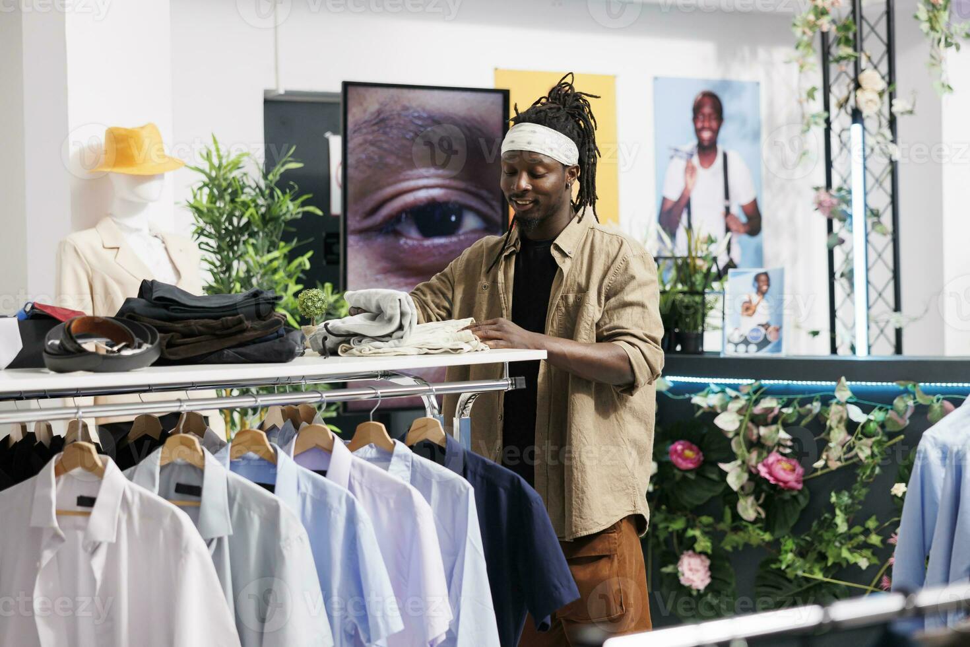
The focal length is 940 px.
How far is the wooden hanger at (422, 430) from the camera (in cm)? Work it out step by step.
Opposite edges: (405, 435), (446, 435)
Actual size ≈ 8.6 cm
Size in the image = 446 - 405 = 41 px
Distance = focal length · actual size / size in the image = 940 · 8.6 / 41 = 197.2 cm
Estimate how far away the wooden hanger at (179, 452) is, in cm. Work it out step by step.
Opposite edges: (160, 452), (204, 452)
Actual size ≈ 7.9 cm
Size in the image = 204 - 160 = 44 px
Distance = focal length · actual size / size in the image = 940 · 7.9 / 44 = 168.8 cm
